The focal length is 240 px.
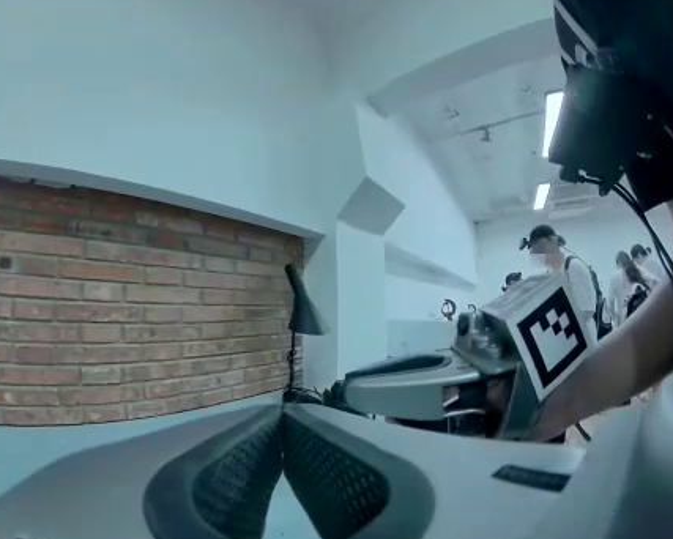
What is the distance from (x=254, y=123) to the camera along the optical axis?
783 millimetres

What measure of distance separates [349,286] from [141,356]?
825mm

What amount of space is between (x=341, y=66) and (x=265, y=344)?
1.602 metres

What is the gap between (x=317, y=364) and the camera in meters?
0.984

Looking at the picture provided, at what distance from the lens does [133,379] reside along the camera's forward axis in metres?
0.485

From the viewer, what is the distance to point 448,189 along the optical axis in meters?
3.460

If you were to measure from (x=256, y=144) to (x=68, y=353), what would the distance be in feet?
2.961

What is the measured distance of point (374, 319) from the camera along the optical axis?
116.3cm

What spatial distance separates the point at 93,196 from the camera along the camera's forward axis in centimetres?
44.6

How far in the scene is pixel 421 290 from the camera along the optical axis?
2419 millimetres

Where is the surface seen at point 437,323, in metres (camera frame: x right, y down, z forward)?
(0.615, 0.319, 1.414)

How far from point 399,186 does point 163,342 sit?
1.217 meters

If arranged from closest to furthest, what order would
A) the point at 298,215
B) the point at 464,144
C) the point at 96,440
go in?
the point at 96,440 < the point at 298,215 < the point at 464,144

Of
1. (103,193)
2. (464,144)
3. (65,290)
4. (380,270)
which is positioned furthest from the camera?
(464,144)

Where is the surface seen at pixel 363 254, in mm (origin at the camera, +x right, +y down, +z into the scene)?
(128, -71, 1148)

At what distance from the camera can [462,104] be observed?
7.402ft

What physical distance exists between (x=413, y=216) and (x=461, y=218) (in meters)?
2.504

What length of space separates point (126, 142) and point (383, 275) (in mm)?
1209

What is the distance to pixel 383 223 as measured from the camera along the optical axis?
1.248 meters

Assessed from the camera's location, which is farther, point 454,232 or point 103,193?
point 454,232

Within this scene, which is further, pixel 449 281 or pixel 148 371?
pixel 449 281

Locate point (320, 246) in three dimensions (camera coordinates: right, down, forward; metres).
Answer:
(-0.068, -0.102, 1.054)

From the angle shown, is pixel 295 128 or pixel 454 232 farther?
pixel 454 232
